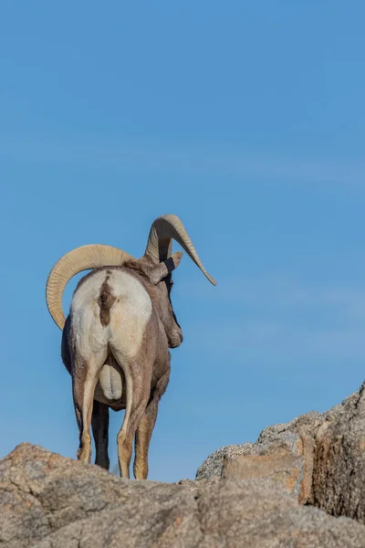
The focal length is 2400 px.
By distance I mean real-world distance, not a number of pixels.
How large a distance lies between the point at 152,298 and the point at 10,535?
16022 mm

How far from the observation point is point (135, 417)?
33.3 metres

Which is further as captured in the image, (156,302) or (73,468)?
(156,302)

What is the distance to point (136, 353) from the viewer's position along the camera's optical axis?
109ft

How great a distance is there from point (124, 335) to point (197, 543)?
15475 millimetres

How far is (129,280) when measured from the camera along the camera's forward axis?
3384 cm

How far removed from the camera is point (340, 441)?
2352 centimetres

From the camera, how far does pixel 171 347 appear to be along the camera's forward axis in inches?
1556

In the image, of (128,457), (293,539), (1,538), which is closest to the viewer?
(293,539)

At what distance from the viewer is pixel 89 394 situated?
3300cm

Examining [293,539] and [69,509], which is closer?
[293,539]

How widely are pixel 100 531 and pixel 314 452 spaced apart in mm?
5349

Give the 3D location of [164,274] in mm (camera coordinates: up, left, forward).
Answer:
(-7, 284, 38344)

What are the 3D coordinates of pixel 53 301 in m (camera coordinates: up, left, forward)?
(-0.44, 2.05, 38.06)

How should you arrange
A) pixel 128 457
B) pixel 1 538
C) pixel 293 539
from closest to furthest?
pixel 293 539, pixel 1 538, pixel 128 457

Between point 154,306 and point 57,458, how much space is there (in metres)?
14.9

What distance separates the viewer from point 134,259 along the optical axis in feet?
126

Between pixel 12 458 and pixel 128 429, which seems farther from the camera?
pixel 128 429

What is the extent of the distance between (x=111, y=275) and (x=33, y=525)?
12847 mm

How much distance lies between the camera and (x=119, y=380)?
3378cm

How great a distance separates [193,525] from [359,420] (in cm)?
591

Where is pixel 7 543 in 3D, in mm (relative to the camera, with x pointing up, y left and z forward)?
(-2332, 1512, 20781)

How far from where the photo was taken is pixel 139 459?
35969 mm
